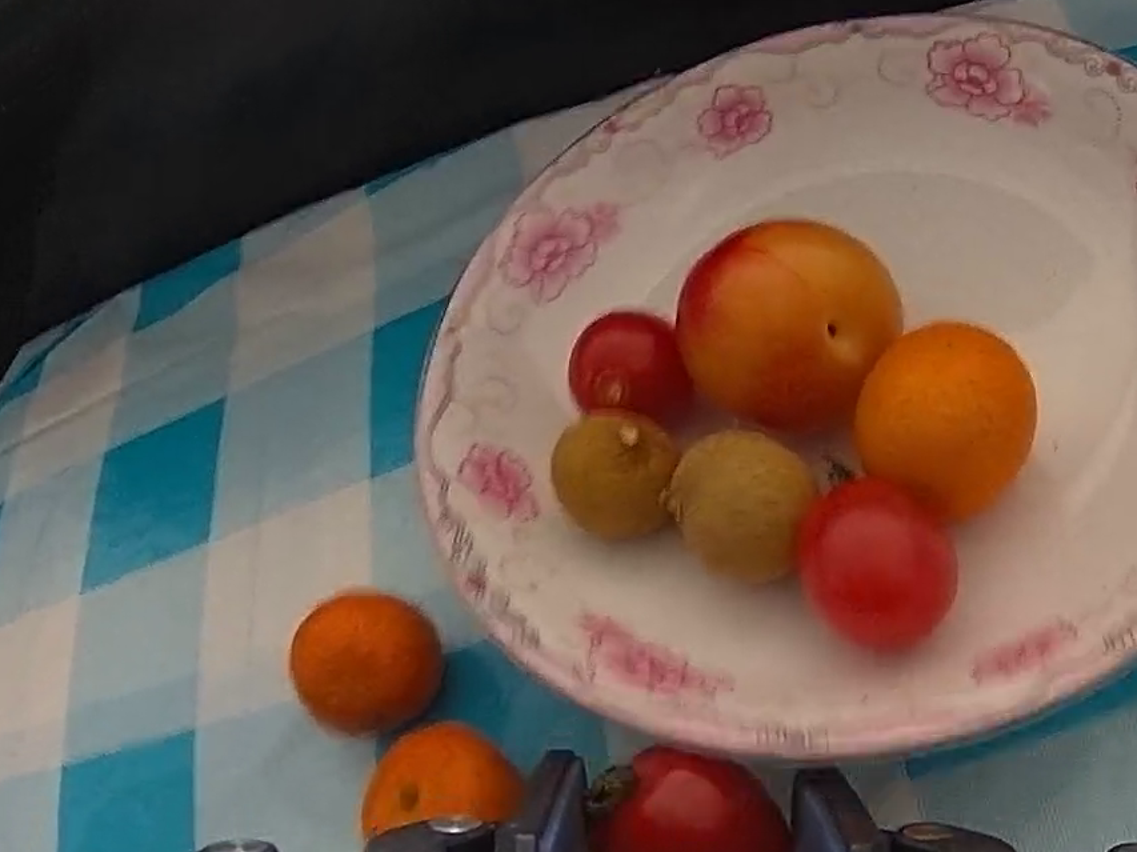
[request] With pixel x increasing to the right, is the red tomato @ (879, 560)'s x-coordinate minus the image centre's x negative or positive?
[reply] Positive
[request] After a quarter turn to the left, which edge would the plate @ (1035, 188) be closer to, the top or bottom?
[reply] Top
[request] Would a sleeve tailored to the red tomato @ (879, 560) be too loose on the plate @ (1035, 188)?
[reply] No
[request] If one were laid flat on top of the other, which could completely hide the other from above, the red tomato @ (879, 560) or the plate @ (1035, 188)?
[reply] The plate
